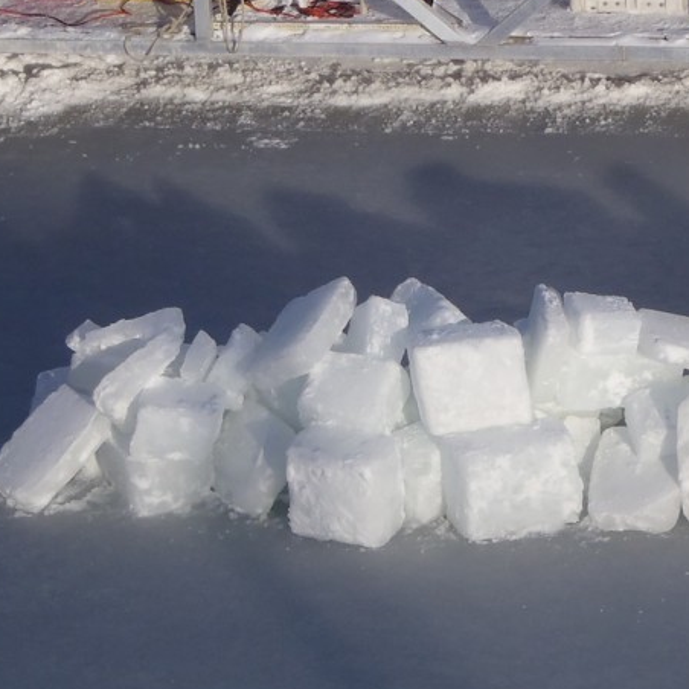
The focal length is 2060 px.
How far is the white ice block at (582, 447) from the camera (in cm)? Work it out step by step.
Edge pixels: (564, 417), (586, 478)
Real span ≈ 16.7 cm
Span in the image = sqrt((586 - 564)^2 + (478 - 417)^2) = 65 px
Depth = focal length * real span / span in the image = 2060 * 16.7 / 65 = 529.3 cm
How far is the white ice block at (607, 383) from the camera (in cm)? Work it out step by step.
Edge pixels: (533, 404), (681, 371)
Real span ≈ 38.8 cm
Span in the image = sqrt((681 - 533)^2 + (404 - 371)^2) = 152 px
Depth = focal length * real span / span in the image = 2060 * 38.8 / 152 = 525.8 cm
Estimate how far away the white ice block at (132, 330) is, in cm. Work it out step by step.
Edge pixels: (66, 345), (183, 318)
Real span ≈ 31.7 cm
Span in the image = sqrt((183 - 66)^2 + (345 - 318)^2) = 120 px
Depth = focal length * real span / span in the image = 2060 * 31.7 / 120 = 544.2 cm
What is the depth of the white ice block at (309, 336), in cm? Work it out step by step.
Edge pixels: (351, 282), (252, 387)
Real span ≈ 36.7 cm
Span in the image = sqrt((351 - 252)^2 + (387 - 282)^2) = 144 px
Depth = focal length * real span / span in the image = 2060 * 36.7 / 144 = 525.0 cm
